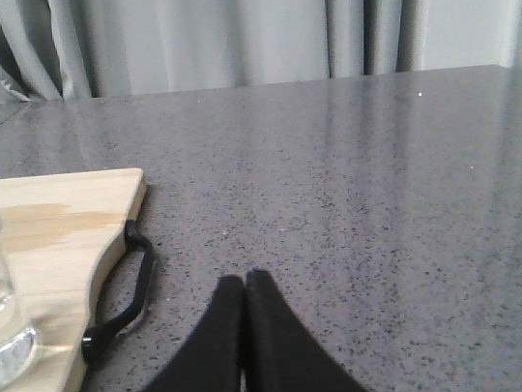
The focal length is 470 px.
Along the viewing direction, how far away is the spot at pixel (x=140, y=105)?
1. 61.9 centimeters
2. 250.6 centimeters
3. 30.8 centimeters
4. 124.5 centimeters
1
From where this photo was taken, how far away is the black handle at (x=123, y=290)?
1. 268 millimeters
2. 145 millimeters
1
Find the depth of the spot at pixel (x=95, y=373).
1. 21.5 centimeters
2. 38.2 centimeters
1
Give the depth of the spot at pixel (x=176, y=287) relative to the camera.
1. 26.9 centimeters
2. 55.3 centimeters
1
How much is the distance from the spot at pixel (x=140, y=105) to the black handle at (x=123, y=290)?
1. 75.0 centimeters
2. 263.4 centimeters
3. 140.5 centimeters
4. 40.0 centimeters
4
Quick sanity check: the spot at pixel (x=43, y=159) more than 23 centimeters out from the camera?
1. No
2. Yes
2
